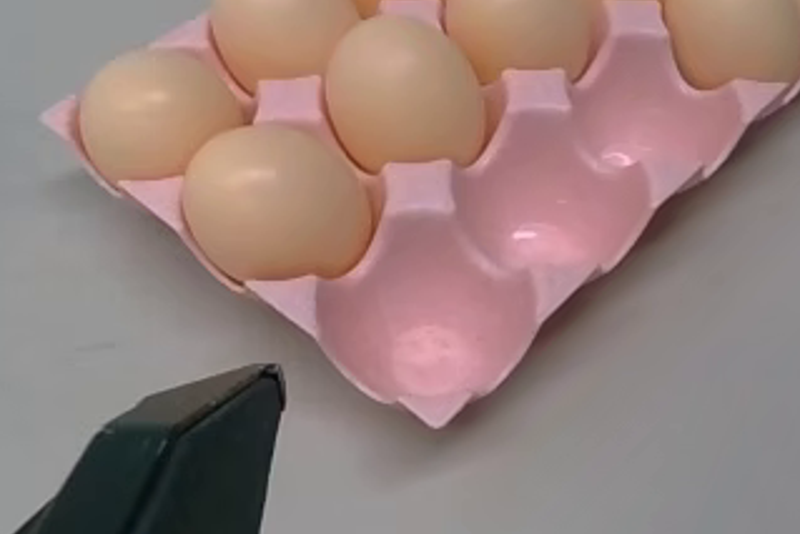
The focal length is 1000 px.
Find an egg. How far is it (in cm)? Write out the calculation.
Pixel: (274, 201)
Edge pixels: (181, 201), (369, 201)
Apparent size = 369 − 181 = 188 px
Real size ≈ 4.2 cm
Distance = focal length × real size / apparent size = 1000 × 4.2 / 188 = 22.3 cm
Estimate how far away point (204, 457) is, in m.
0.08
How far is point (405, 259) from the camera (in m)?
0.24
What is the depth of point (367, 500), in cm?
22.3
